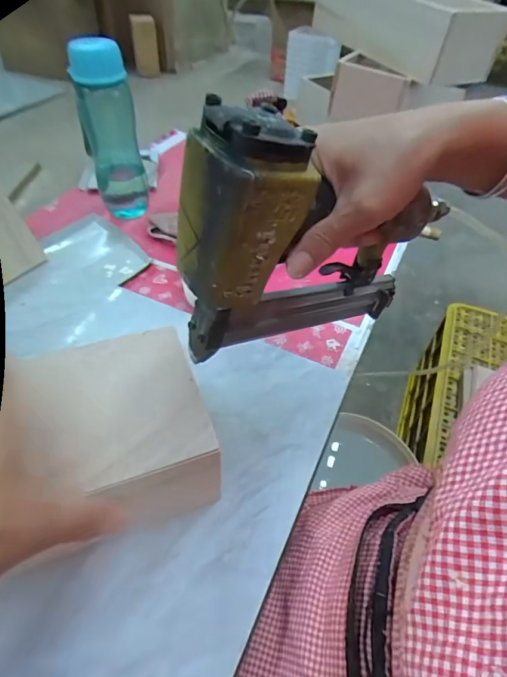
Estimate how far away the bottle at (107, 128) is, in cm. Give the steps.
Endpoints: (87, 36), (131, 220)
Actual span: about 28.0 cm
Apparent span = sqrt((131 - 87)^2 + (220 - 36)^2) = 189 px
Focal length: about 410 px
Depth = focal length * actual span / apparent span = 410 * 28.0 / 189 = 60.7 cm
